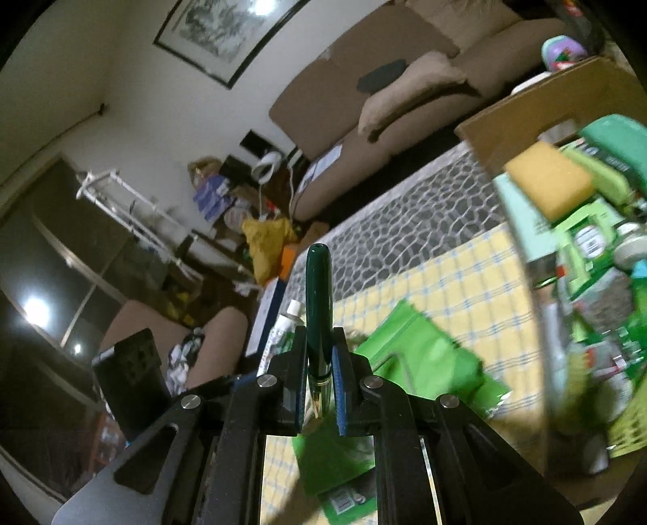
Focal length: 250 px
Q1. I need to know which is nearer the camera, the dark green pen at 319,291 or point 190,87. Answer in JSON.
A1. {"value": "dark green pen at 319,291"}

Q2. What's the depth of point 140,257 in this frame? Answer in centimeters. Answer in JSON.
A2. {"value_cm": 160.0}

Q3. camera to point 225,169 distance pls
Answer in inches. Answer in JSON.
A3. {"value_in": 67.9}

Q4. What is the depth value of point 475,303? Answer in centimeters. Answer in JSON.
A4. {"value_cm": 26.7}

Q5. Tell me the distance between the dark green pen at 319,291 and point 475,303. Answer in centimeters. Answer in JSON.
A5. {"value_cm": 26.0}

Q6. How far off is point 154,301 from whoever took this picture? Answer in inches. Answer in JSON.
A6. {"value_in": 60.0}

